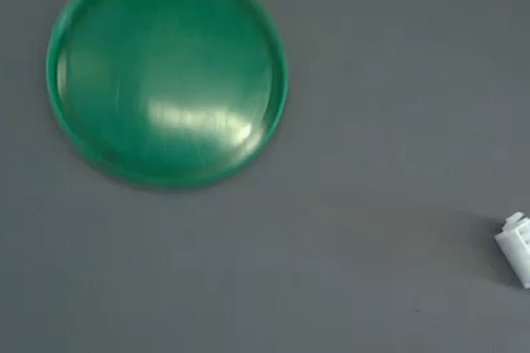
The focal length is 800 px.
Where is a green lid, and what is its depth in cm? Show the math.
Location: (165, 77)
Edge pixels: (46, 81), (288, 81)
Size in pixels = 288 - 46 = 242 px
Physical size ~ 8.8 cm
Depth = focal length * physical size / size in pixels = 800 * 8.8 / 242 = 29.1 cm
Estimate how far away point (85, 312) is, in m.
0.298
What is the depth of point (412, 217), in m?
0.311
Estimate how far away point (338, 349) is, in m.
0.306
